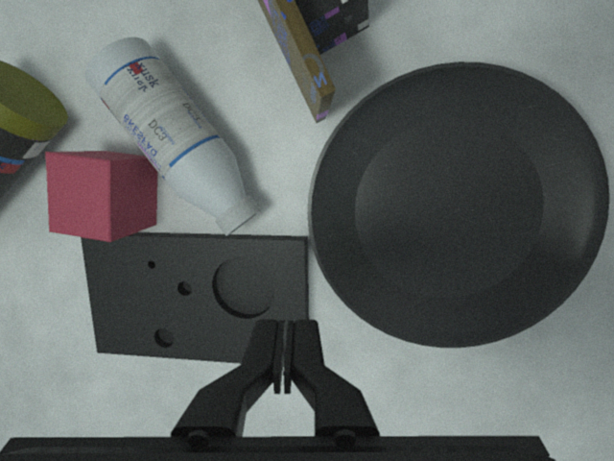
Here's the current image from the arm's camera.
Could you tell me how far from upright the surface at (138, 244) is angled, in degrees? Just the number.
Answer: 90
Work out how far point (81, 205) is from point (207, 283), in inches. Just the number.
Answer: 4
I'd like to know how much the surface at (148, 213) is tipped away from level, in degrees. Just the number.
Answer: 90
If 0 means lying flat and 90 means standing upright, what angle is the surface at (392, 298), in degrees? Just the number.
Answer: 21
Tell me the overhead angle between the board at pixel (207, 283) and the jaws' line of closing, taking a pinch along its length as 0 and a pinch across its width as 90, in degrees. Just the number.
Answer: 0
